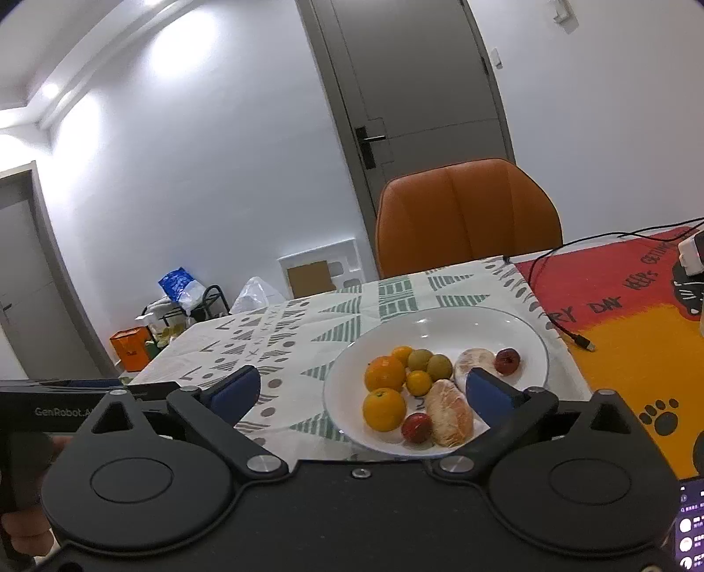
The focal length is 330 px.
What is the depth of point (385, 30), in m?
1.352
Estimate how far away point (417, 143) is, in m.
1.590
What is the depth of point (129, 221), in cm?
189.9
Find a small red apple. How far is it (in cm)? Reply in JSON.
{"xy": [416, 430], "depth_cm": 24.1}
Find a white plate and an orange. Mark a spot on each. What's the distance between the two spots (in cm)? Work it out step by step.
White plate: at (441, 330), depth ≈ 36.2 cm
Orange: at (385, 406), depth ≈ 26.5 cm
Gap across the image ≈ 8.7 cm
Depth gap = 36.2 - 26.5 = 9.7 cm
Straight-line distance = √(gap across the image² + depth gap²) = √(8.7² + 9.7²) = 13.0 cm
